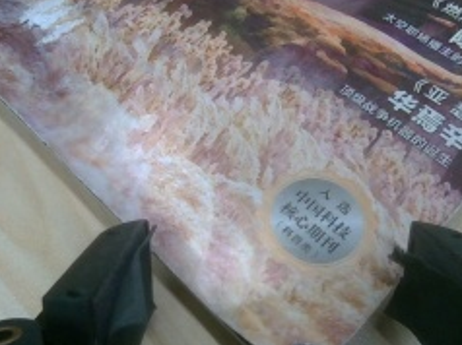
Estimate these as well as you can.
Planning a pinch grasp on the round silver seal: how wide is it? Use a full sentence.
Width-wise, the round silver seal comes in at 21 millimeters.
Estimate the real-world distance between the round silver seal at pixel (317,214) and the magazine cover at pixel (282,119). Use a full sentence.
From the round silver seal at pixel (317,214) to the magazine cover at pixel (282,119) it is 27 millimeters.
